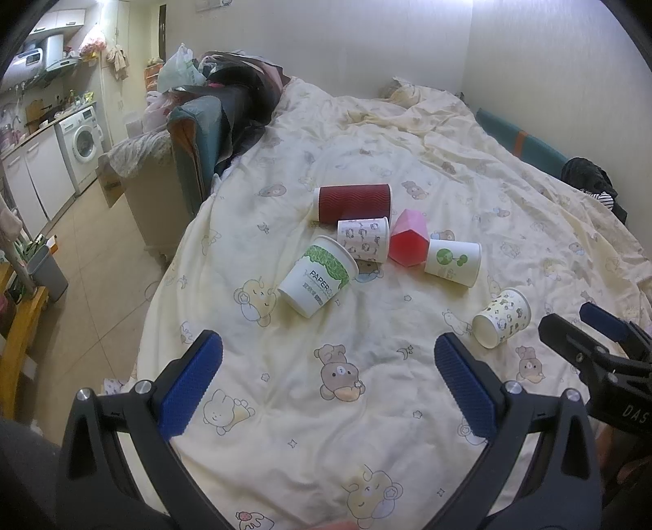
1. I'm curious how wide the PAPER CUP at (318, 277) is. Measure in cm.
6.0cm
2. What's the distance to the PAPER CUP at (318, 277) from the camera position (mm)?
281mm
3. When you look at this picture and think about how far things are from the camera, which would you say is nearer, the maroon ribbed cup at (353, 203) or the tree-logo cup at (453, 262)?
the tree-logo cup
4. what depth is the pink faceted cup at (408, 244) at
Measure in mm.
364mm
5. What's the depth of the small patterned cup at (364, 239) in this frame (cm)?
34.4cm
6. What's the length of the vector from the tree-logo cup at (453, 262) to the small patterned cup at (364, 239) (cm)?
13.6cm
